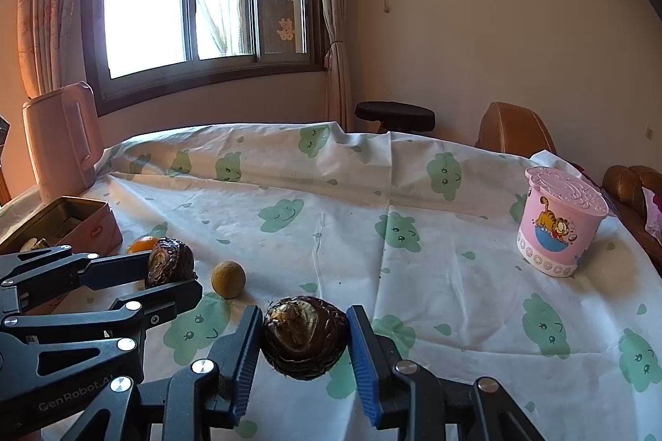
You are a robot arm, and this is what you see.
Operator: For my lab report, what is the width of the small brownish fruit at [228, 278]? Round it.
Robot: Approximately 3 cm
Operator: What's the range from the camera to the small brownish fruit at [228, 278]? Round it.
Robot: Approximately 20 cm
Operator: Judging from the image, how far is the tin at [69, 222] from the small brownish fruit at [228, 278]? Round it.
Robot: Approximately 31 cm
